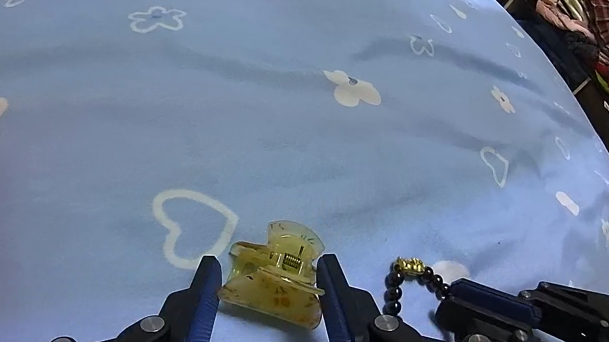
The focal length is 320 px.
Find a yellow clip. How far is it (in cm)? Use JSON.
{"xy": [271, 278], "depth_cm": 10.4}
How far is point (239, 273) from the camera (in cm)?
11.4
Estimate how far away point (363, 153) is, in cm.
16.5
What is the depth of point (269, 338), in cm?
10.8
